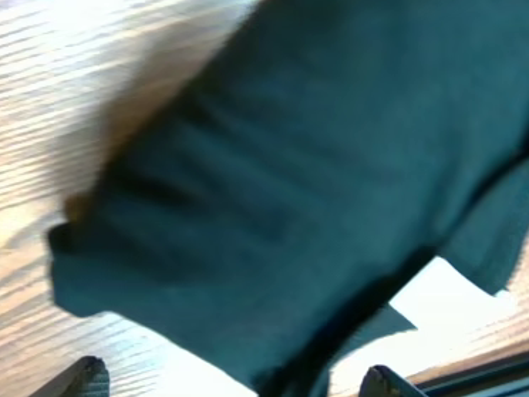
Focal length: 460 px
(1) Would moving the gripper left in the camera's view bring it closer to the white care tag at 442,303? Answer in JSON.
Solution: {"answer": "no"}
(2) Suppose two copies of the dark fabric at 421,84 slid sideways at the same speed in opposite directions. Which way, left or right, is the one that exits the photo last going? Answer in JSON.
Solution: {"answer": "left"}
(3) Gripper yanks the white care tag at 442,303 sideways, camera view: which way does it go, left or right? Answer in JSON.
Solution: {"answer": "left"}
